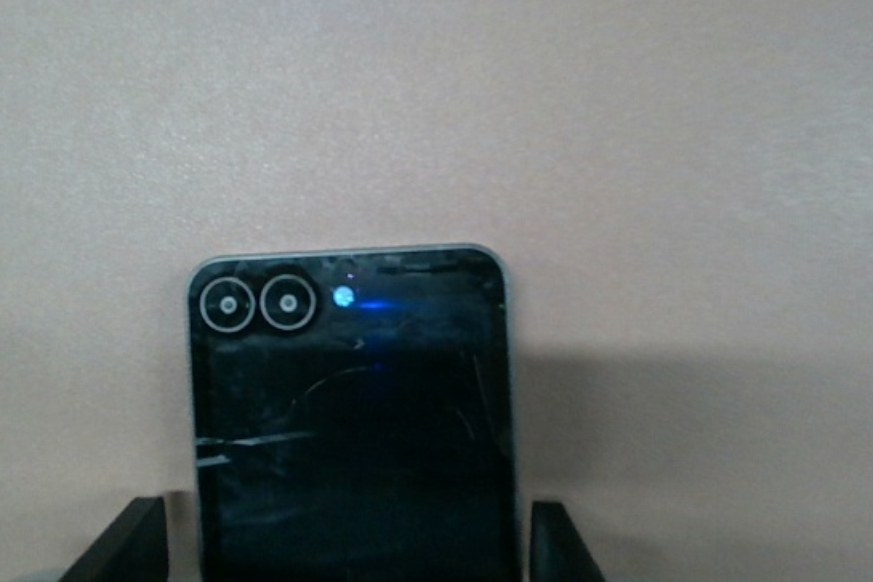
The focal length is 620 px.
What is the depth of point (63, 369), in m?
0.15
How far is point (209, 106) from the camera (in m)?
0.15
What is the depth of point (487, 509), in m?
0.14
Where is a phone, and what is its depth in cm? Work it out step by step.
Location: (353, 383)
Edge pixels: (196, 441), (511, 425)
Span in pixels = √((511 - 196)² + (441 - 425)²) = 315 px
Actual span ≈ 7.3 cm
Depth = focal length × actual span / span in pixels = 620 × 7.3 / 315 = 14.4 cm
